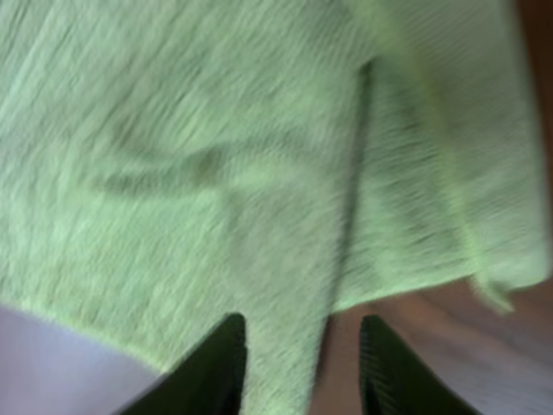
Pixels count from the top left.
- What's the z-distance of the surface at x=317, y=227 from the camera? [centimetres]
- Close to 17.3 centimetres.
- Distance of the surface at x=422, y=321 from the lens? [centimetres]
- It's 19.0 centimetres away.
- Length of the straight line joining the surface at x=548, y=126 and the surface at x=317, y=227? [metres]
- I'd say 0.111 metres.
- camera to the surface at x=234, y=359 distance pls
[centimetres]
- Around 7.9 centimetres.
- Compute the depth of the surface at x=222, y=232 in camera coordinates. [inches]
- Close to 6.9 inches.
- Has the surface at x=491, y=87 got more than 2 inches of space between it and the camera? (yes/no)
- yes
